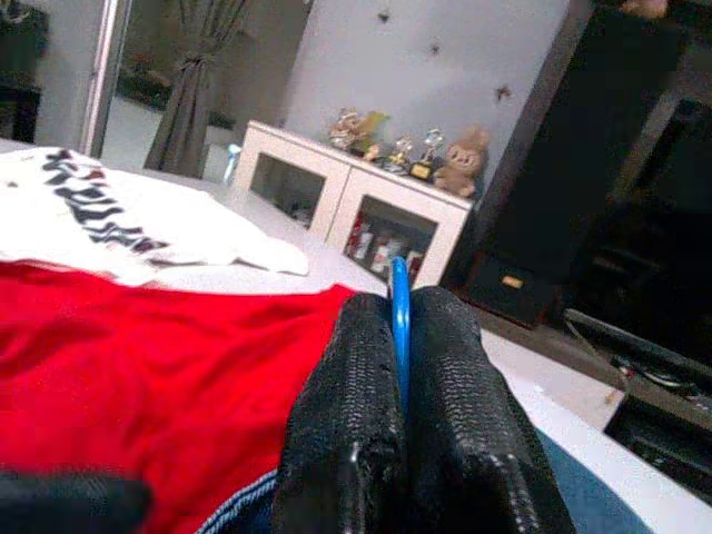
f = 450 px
If you measured straight from the spot at (342, 224) to the spot at (146, 475) with a ruler, what would you get?

about 43 in

In the actual world, the spot at (142, 259) is how far from the spot at (68, 332)?

about 8 in

How far away from the viewer does the spot at (142, 259) sit?

about 23 in

am i right that the spot at (68, 332) is further from camera than the spot at (342, 224)
Write 1 for yes and 0 for no.

0

Work out how far the spot at (433, 239) is from the camera's viewpoint.

about 50 in

